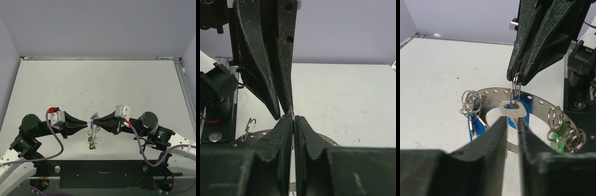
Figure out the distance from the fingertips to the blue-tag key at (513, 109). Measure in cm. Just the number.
1.5

